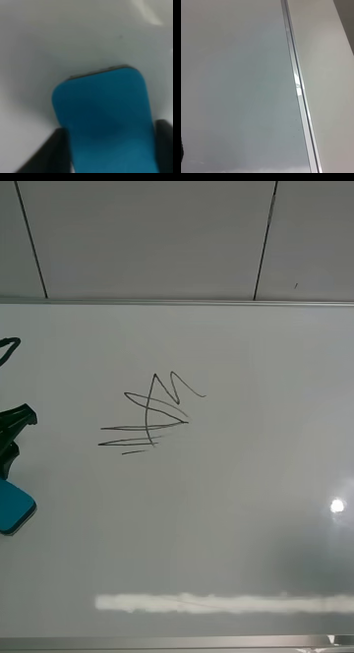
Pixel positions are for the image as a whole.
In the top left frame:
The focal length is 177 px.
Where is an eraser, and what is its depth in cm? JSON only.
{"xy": [105, 112], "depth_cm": 10.2}
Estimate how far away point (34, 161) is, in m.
0.066
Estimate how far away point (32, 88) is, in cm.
11.9
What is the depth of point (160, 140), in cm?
10.3
